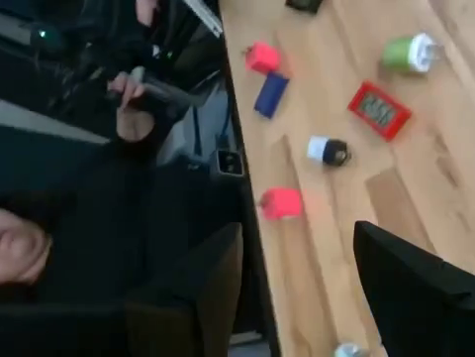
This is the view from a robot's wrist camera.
Suppose the image is rotated 180 degrees. Which of the pink plug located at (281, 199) or the red charger block located at (261, 56) would end up nearer the bottom edge?
=> the red charger block
If the picture were mirrored top-to-bottom, would the pink plug then sit nearer the bottom edge than the red charger block located at (261, 56)?
=> no
